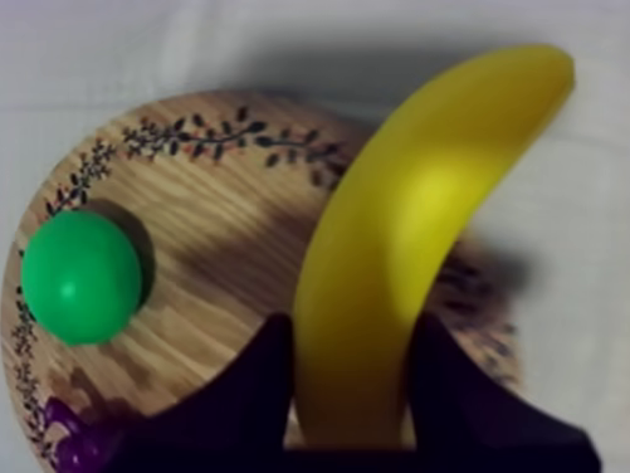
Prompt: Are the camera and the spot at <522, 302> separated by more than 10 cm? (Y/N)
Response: Y.

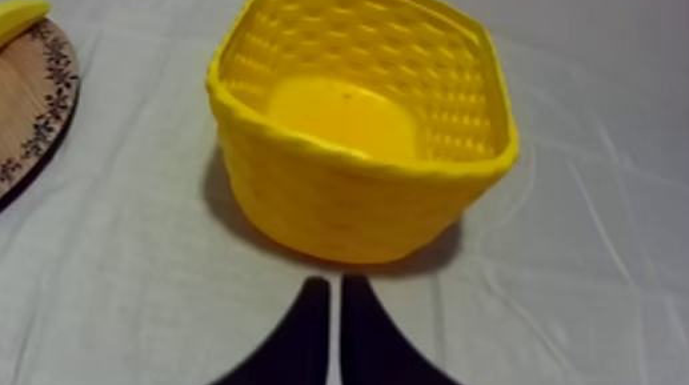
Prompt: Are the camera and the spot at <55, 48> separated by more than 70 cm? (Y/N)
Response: N.

